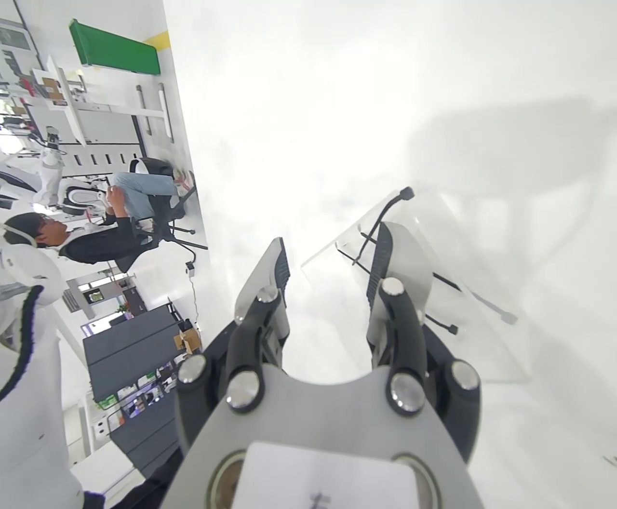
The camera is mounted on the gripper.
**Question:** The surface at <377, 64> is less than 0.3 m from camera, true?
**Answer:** Yes.

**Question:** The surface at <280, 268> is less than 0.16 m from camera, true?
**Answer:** Yes.

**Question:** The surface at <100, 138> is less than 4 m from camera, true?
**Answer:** Yes.

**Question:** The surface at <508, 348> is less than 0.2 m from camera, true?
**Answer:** Yes.

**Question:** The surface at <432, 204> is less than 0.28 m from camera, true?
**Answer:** Yes.

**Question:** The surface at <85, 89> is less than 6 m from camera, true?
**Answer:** Yes.

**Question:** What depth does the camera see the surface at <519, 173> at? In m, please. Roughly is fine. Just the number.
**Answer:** 0.10

